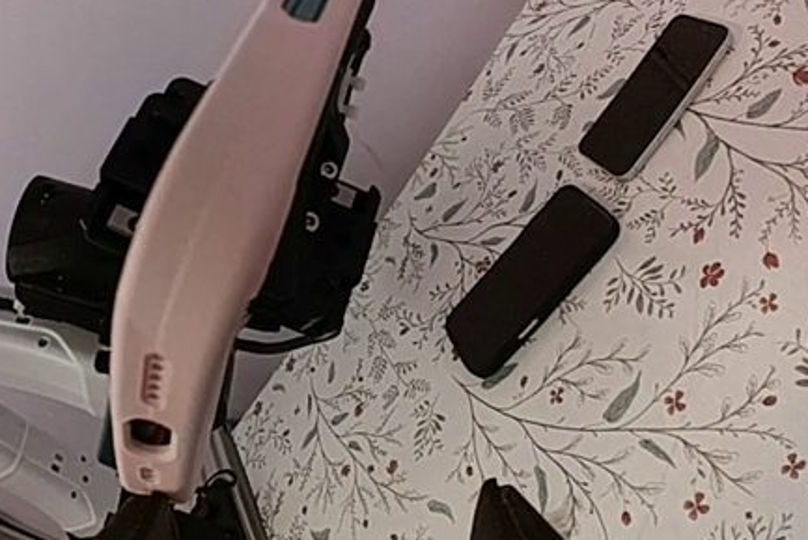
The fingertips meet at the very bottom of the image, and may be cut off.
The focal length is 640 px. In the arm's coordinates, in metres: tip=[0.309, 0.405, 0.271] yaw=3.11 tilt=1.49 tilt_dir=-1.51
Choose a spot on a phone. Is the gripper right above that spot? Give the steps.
Phone: at (573, 228)
Spot straight below the gripper: (321, 523)
Offset right in the picture ~ 0.001 m
Offset up in the picture ~ 0.297 m
Picture right, in the arm's axes = (cos(yaw), sin(yaw)) = (cos(3.11), sin(3.11)) = (-1.000, 0.032)
Picture up, in the arm's axes = (-sin(yaw), cos(yaw)) = (-0.032, -1.000)
Move = offset right * picture right + offset up * picture up = 0.001 * (-1.000, 0.032) + 0.297 * (-0.032, -1.000) = (-0.011, -0.297) m
Target = tip + move = (0.309, 0.405) + (-0.011, -0.297) = (0.298, 0.108) m
Length of the move = sqrt((-0.011)**2 + (-0.297)**2) = 0.297 m
Lined up (within 0.02 m)? 0.297 >= 0.02, so no
